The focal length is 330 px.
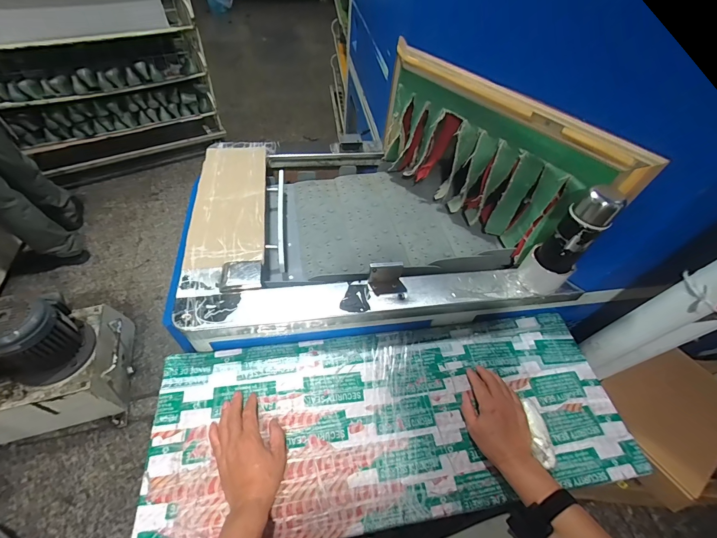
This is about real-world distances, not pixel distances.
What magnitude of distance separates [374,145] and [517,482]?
0.880 m

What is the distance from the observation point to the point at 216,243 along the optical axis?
0.700 m

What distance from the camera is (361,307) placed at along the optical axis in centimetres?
63.4

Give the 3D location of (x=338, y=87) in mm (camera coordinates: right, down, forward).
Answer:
(-141, -1297, 2361)

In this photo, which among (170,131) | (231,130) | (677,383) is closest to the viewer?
(677,383)

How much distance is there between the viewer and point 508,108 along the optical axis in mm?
650

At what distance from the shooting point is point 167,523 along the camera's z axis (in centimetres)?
47.9

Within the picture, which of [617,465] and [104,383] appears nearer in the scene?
[617,465]

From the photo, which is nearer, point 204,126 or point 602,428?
point 602,428

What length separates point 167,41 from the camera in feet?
6.020

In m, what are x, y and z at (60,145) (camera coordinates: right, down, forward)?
(-1.512, -0.627, 1.679)

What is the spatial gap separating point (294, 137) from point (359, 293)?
1906mm

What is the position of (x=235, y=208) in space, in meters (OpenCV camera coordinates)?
(-0.287, -0.140, 0.770)

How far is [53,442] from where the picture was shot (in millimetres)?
1113

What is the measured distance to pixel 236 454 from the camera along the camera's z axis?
0.502m

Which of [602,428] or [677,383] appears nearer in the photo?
[602,428]

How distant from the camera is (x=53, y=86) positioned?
150.8cm

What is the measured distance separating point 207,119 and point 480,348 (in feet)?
6.998

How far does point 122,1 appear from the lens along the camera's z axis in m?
1.557

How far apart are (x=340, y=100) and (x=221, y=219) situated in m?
1.901

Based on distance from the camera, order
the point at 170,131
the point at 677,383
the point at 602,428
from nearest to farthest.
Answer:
the point at 602,428 → the point at 677,383 → the point at 170,131

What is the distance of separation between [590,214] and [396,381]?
1.450 feet

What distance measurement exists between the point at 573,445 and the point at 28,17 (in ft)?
8.017
